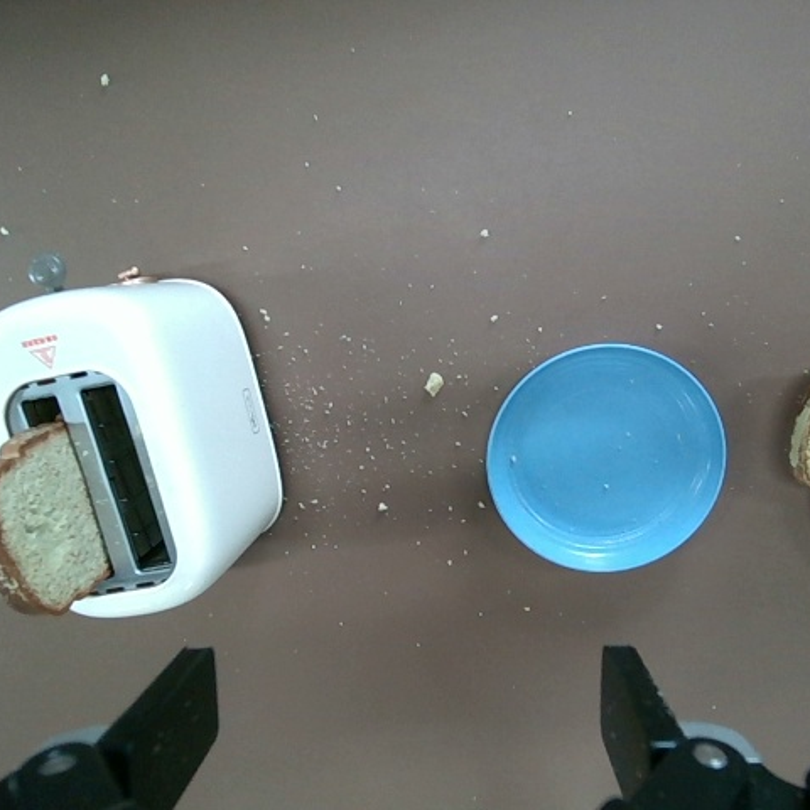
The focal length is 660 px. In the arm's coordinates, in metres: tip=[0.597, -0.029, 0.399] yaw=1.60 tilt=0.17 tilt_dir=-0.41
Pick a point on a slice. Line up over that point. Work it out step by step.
Slice: at (32, 527)
Where the gripper would land: (474, 371)
Error right in the image ≈ -0.252 m
Error up in the image ≈ -0.052 m
Image right, in the arm's axes = (cos(yaw), sin(yaw)) = (cos(1.60), sin(1.60)) = (-0.029, 1.000)
Image up, in the arm's axes = (-sin(yaw), cos(yaw)) = (-1.000, -0.029)
Move = error right · image right + error up · image up = -0.252 · (-0.029, 1.000) + (-0.052) · (-1.000, -0.029) = (0.059, -0.250) m
Target = tip + move = (0.597, -0.029) + (0.059, -0.250) = (0.656, -0.279) m
Distance to move = √(0.059² + (-0.250)²) = 0.257 m
Already lined up (within 0.02 m)? 0.257 ≥ 0.02, so no
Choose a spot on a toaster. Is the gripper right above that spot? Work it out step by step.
Toaster: at (140, 361)
Where the gripper would land: (474, 371)
Error right in the image ≈ -0.202 m
Error up in the image ≈ 0.037 m
Image right, in the arm's axes = (cos(yaw), sin(yaw)) = (cos(1.60), sin(1.60)) = (-0.029, 1.000)
Image up, in the arm's axes = (-sin(yaw), cos(yaw)) = (-1.000, -0.029)
Move = error right · image right + error up · image up = -0.202 · (-0.029, 1.000) + 0.037 · (-1.000, -0.029) = (-0.031, -0.203) m
Target = tip + move = (0.597, -0.029) + (-0.031, -0.203) = (0.566, -0.232) m
Distance to move = √((-0.031)² + (-0.203)²) = 0.205 m
Lined up (within 0.02 m)? 0.205 ≥ 0.02, so no
